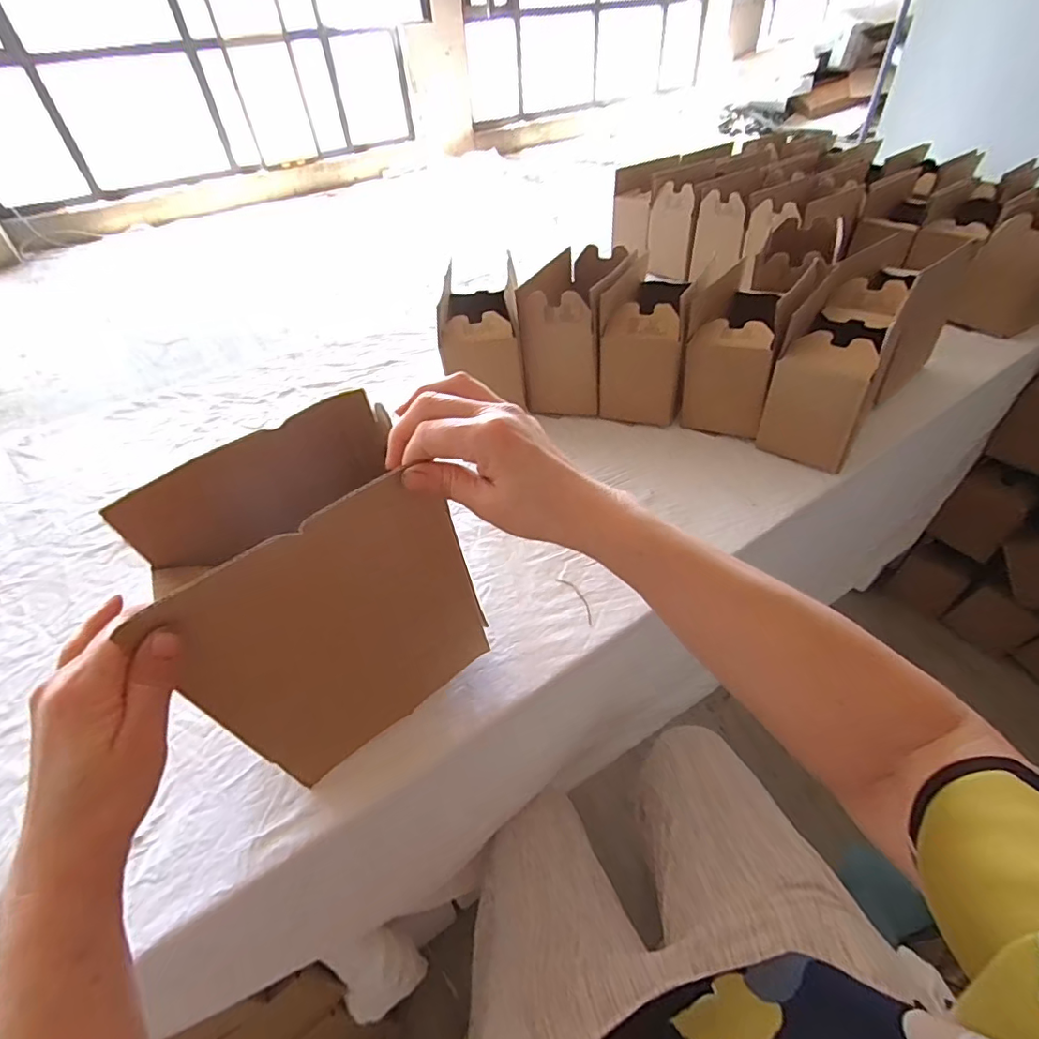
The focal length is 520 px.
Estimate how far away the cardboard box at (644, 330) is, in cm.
77.1
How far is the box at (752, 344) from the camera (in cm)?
76.9
